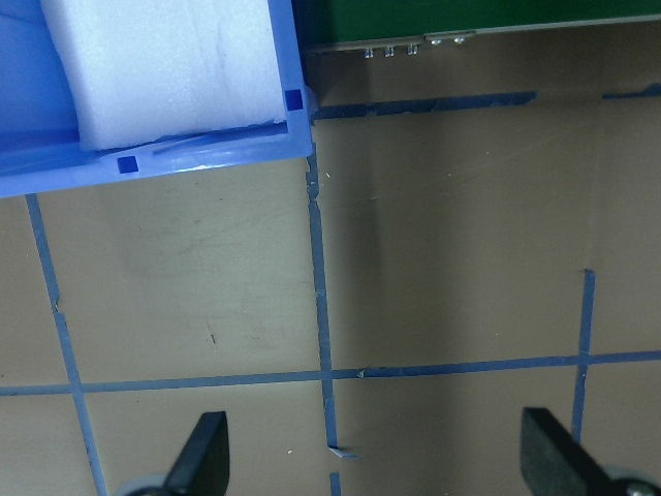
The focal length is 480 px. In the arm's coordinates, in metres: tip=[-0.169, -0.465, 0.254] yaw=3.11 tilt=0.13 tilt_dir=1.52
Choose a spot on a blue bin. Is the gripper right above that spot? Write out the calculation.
Blue bin: at (26, 67)
Spot straight below the gripper: (349, 243)
Error right in the picture ≈ -0.218 m
Error up in the picture ≈ 0.141 m
Picture right, in the arm's axes = (cos(yaw), sin(yaw)) = (cos(3.11), sin(3.11)) = (-1.000, 0.032)
Picture up, in the arm's axes = (-sin(yaw), cos(yaw)) = (-0.032, -1.000)
Move = error right * picture right + error up * picture up = -0.218 * (-1.000, 0.032) + 0.141 * (-0.032, -1.000) = (0.213, -0.148) m
New position = tip + move = (-0.169, -0.465) + (0.213, -0.148) = (0.044, -0.613) m
Distance to move = sqrt(0.213^2 + (-0.148)^2) = 0.259 m
Lined up (within 0.02 m)? 0.259 >= 0.02, so no
